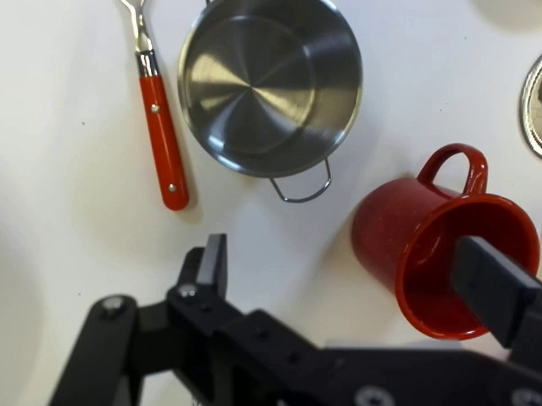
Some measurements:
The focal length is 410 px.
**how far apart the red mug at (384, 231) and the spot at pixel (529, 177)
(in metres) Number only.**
0.159

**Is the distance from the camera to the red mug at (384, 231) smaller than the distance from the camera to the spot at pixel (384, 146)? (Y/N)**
Y

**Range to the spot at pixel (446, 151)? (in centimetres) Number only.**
27.5

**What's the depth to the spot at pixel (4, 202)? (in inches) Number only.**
10.1

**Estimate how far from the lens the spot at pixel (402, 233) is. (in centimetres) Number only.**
23.6

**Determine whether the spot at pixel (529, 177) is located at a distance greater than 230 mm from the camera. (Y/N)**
Y

